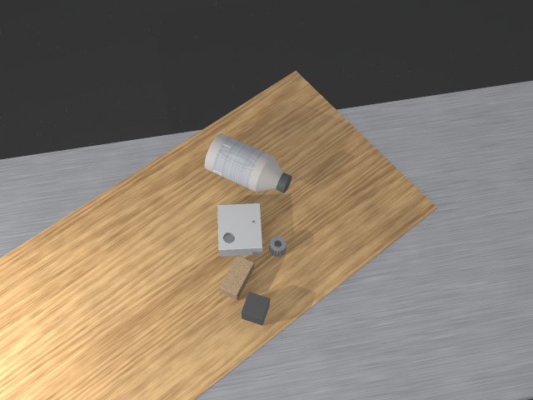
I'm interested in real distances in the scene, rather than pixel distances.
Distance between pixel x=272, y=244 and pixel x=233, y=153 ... 0.154 metres
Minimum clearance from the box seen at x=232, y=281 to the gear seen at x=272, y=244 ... 0.035 metres
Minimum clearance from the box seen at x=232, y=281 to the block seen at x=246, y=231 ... 0.009 metres
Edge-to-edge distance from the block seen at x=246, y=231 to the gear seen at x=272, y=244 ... 0.011 metres
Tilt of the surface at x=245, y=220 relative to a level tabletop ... 0 deg
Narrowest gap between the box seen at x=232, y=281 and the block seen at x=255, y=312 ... 0.014 metres
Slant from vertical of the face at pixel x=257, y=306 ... 90 deg
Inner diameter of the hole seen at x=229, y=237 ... 0.018 metres
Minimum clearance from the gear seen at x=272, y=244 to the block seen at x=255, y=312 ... 0.076 metres
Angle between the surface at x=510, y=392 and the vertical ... 90 deg
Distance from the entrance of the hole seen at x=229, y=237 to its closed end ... 0.009 metres
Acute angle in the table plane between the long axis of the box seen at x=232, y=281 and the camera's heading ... 25 deg
